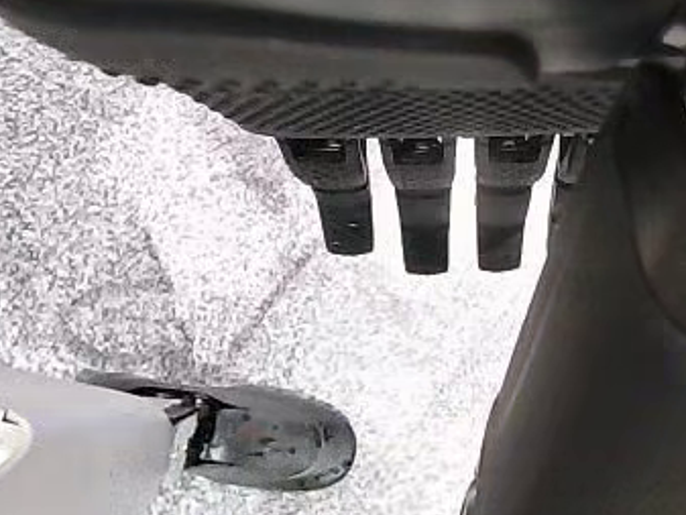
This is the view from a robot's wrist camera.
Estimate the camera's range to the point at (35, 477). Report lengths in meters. 0.196
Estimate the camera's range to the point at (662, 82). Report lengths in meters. 0.051
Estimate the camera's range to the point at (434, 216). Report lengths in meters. 0.171
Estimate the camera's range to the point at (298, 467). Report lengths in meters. 0.445
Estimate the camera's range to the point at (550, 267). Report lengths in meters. 0.060
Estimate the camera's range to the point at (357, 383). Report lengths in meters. 0.484
